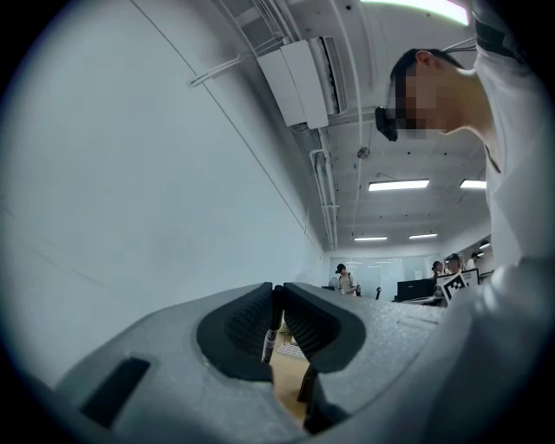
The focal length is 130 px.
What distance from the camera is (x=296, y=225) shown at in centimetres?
213.6

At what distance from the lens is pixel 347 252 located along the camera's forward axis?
17.228ft

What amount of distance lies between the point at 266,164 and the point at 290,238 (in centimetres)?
107.1

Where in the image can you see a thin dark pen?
(275, 314)

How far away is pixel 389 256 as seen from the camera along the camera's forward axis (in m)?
4.36

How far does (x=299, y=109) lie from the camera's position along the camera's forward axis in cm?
123.2

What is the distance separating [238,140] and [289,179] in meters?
1.13

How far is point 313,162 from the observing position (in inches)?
72.18

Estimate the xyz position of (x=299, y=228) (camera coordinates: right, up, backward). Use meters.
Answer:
(0.409, -0.165, -2.294)

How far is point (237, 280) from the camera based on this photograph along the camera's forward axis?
0.87 metres

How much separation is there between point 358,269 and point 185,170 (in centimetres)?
618.0

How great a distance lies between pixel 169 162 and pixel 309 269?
10.021ft

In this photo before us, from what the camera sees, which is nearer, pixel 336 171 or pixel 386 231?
pixel 336 171

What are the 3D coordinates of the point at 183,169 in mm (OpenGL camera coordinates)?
(-475, 254, -557)

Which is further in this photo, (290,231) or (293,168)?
(293,168)

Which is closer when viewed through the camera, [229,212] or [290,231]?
[229,212]

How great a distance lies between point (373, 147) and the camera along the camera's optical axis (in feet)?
7.08

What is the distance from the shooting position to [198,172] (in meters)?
0.64
